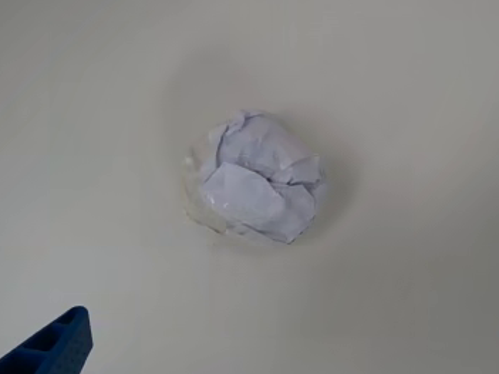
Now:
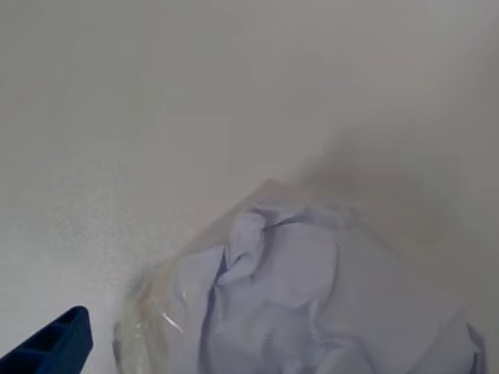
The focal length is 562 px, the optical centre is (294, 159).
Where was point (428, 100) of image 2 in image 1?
[331, 93]
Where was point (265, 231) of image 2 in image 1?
[244, 117]
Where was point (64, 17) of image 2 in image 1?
[156, 33]
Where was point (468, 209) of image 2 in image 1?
[344, 147]
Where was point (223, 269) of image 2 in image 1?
[227, 129]
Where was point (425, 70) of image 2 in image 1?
[331, 79]
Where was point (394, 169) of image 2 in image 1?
[310, 124]
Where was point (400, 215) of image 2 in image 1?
[310, 146]
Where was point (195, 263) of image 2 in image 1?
[216, 129]
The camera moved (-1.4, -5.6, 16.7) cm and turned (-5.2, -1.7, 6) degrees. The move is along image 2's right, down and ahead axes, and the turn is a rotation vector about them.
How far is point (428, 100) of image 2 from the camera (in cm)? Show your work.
Same point in image 1: (331, 93)
Lens distortion: small
Without the rotation = (331, 93) rotated by (5.2, 1.7, -6) degrees = (339, 36)
Disparity in x = 339 - 428 = -89 px
Pixels from centre = 339 - 294 = 45 px
Depth = (focal length · move right - pixels from centre · move ahead) / disparity = (562 · (-1.4) - 45 · 16.7) / (-89) = (-786.8 - 751.5) / (-89) = -1538.3 / (-89) = 17.3 cm
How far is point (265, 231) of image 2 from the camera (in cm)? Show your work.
Same point in image 1: (244, 117)
Lens distortion: small
Without the rotation = (244, 117) rotated by (5.2, 1.7, -6) degrees = (253, 70)
Disparity in y = 70 - 231 = -161 px
Pixels from centre = 70 - 159 = -89 px
Depth = (focal length · move down - pixels from centre · move ahead) / disparity = (562 · (-5.6) - (-89) · 16.7) / (-161) = (-3147.2 - (-1486.3)) / (-161) = -1660.9 / (-161) = 10.3 cm
